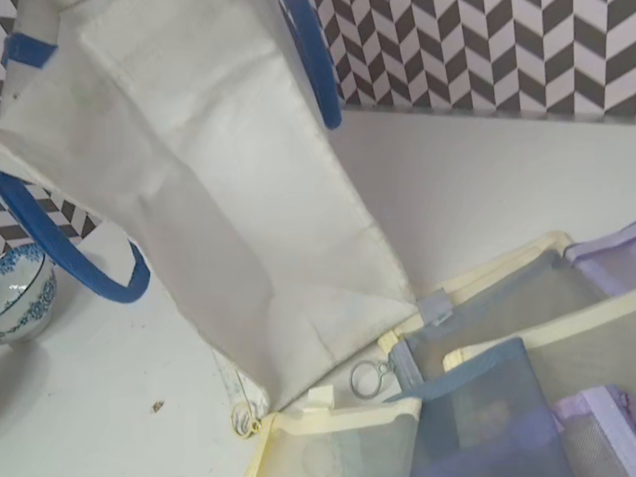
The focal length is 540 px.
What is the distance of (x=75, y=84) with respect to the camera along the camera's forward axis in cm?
24.5

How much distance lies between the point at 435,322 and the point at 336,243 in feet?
0.259

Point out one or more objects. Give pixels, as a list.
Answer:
- blue-patterned bowl [7,295]

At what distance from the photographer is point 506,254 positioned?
1.302 ft

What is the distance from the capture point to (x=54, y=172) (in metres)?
0.234

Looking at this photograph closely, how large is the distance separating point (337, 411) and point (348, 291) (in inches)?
2.85

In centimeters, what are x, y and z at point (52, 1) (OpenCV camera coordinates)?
(-21.4, -17.4, 45.0)

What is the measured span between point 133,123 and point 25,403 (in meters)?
0.323

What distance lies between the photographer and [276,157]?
0.975 feet

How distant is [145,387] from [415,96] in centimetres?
38.8

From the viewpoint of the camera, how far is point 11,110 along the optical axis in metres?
0.225

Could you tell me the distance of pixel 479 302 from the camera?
1.114ft

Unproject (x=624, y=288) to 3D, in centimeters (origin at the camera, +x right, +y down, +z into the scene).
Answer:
(18.0, 3.0, 33.2)

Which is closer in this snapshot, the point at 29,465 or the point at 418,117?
the point at 29,465

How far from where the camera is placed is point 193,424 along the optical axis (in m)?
0.374

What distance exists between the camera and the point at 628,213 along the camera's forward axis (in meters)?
0.393

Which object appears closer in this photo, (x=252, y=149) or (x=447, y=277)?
(x=252, y=149)

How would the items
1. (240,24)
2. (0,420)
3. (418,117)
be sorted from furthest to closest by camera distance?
1. (418,117)
2. (0,420)
3. (240,24)
